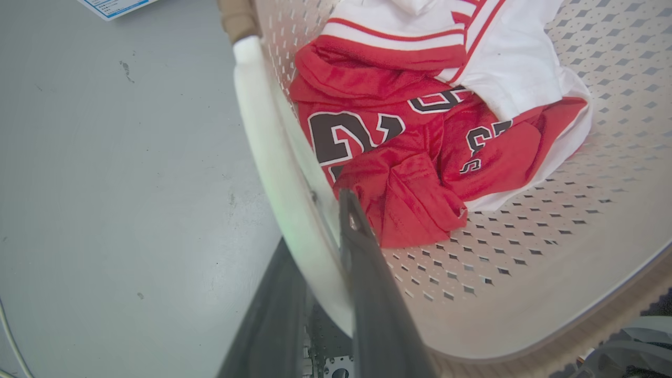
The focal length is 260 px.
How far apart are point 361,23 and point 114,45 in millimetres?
451

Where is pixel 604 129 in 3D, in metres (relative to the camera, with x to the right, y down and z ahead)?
(0.231, -0.044, 0.212)

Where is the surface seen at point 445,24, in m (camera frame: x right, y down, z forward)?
(0.087, -0.123, 0.199)

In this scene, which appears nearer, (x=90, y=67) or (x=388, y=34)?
(x=388, y=34)

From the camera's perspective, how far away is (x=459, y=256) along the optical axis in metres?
0.190

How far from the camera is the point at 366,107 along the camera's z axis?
0.708 feet

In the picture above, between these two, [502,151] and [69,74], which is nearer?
[502,151]

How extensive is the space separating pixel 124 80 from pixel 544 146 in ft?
1.904

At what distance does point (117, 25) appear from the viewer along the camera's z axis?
0.407m

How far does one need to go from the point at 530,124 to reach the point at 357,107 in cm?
14.5

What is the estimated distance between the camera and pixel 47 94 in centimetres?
40.1

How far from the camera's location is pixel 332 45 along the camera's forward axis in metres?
0.199

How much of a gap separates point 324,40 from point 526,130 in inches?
6.96

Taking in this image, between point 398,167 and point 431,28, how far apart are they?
0.366 feet

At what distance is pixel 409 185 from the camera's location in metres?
0.213

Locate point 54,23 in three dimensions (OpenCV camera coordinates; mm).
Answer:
(-460, -258, 391)

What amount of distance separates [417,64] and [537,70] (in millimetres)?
103

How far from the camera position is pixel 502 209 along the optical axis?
0.213m

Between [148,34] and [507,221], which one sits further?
[148,34]

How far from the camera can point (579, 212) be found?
6.83 inches

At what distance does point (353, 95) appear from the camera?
0.671ft
